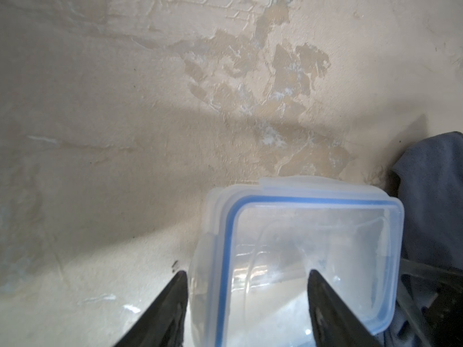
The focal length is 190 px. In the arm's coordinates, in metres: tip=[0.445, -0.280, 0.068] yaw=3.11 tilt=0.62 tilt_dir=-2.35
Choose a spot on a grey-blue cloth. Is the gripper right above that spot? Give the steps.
Grey-blue cloth: at (457, 227)
Going straight down, the gripper lands at: (220, 244)
Error right in the image ≈ 0.215 m
Error up in the image ≈ -0.005 m (as if seen from straight overhead; perspective puts the point's pixel above the landing spot)
Image right, in the arm's axes = (cos(yaw), sin(yaw)) = (cos(3.11), sin(3.11)) = (-1.000, 0.032)
Image up, in the arm's axes = (-sin(yaw), cos(yaw)) = (-0.032, -1.000)
Move = error right × image right + error up × image up = 0.215 × (-1.000, 0.032) + (-0.005) × (-0.032, -1.000) = (-0.215, 0.012) m
New position = tip + move = (0.445, -0.280) + (-0.215, 0.012) = (0.230, -0.268) m
Distance to move = √((-0.215)² + 0.012²) = 0.215 m
Lined up (within 0.02 m)? 0.215 ≥ 0.02, so no
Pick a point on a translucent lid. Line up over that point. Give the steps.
Translucent lid: at (262, 266)
Going straight down, the gripper lands at: (220, 244)
Error right in the image ≈ 0.025 m
Error up in the image ≈ -0.014 m
Image right, in the arm's axes = (cos(yaw), sin(yaw)) = (cos(3.11), sin(3.11)) = (-1.000, 0.032)
Image up, in the arm's axes = (-sin(yaw), cos(yaw)) = (-0.032, -1.000)
Move = error right × image right + error up × image up = 0.025 × (-1.000, 0.032) + (-0.014) × (-0.032, -1.000) = (-0.025, 0.015) m
New position = tip + move = (0.445, -0.280) + (-0.025, 0.015) = (0.420, -0.265) m
Distance to move = √((-0.025)² + 0.015²) = 0.029 m
Lined up before the move (within 0.02 m)? 0.029 ≥ 0.02, so no
